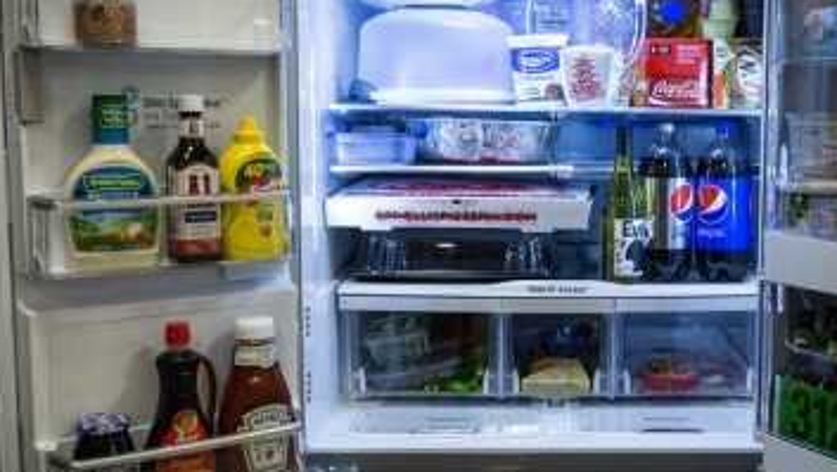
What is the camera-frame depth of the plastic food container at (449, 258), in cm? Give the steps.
Edges: (349, 254), (553, 255)
Actual size across the line of sight ≈ 39.3 cm
Size in the image = √((553 - 349)² + (255 - 254)²) = 204 px
Focal length ≈ 970 px
Distance from the camera = focal length · actual size / size in the image = 970 · 39.3 / 204 = 186.9 cm
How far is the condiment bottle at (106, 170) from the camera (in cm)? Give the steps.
Edges: (107, 93), (115, 264)
Actual size across the line of sight ≈ 23.1 cm
Size in the image = √((115 - 107)² + (264 - 93)²) = 171 px
Distance from the camera = focal length · actual size / size in the image = 970 · 23.1 / 171 = 131.0 cm
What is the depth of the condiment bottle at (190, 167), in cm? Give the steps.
Edges: (189, 94), (195, 262)
Actual size across the line of sight ≈ 23.5 cm
Size in the image = √((195 - 189)² + (262 - 94)²) = 168 px
Distance from the camera = focal length · actual size / size in the image = 970 · 23.5 / 168 = 135.7 cm
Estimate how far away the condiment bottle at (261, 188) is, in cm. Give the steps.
Edges: (248, 115), (256, 260)
Actual size across the line of sight ≈ 20.9 cm
Size in the image = √((256 - 248)² + (260 - 115)²) = 145 px
Distance from the camera = focal length · actual size / size in the image = 970 · 20.9 / 145 = 139.8 cm
